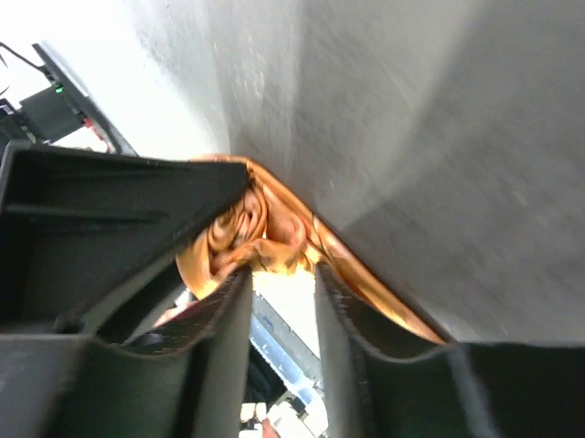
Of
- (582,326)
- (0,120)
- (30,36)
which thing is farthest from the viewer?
(30,36)

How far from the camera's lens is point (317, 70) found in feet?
0.258

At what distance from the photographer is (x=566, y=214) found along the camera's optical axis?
5.5 centimetres

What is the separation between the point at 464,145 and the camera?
6.1cm

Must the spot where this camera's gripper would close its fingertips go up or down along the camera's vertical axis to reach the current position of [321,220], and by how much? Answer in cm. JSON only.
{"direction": "up", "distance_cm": 2.1}

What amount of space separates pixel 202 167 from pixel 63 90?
0.454 meters

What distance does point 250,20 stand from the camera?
0.086 meters

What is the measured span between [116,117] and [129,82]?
0.486ft

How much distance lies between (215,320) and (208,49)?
83mm

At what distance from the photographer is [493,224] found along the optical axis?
0.221ft

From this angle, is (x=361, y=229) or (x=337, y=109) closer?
(x=337, y=109)

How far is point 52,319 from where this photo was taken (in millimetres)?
107

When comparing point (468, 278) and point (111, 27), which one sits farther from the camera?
point (111, 27)

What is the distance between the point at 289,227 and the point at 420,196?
0.064 metres

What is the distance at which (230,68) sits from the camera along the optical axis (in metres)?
0.109

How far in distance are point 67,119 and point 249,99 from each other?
1.534 feet

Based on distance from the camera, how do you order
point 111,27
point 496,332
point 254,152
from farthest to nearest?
1. point 111,27
2. point 254,152
3. point 496,332

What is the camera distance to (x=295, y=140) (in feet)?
0.348

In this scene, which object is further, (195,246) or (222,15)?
(195,246)

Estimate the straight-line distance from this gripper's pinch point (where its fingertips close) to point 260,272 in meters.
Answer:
0.011

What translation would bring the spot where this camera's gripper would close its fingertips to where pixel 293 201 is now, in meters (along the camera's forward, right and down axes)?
(-0.019, 0.004, -0.028)

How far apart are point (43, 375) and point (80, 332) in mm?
91

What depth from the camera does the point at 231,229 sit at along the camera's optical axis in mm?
139

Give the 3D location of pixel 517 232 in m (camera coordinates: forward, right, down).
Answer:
(0.064, 0.041, 0.002)

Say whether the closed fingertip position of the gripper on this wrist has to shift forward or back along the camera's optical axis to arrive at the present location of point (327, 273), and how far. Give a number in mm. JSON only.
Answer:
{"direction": "back", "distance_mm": 20}

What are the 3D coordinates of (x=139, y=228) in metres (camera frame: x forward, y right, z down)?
(0.124, -0.053, 0.002)

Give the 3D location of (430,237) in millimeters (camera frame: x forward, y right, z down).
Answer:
(85, 33, 4)
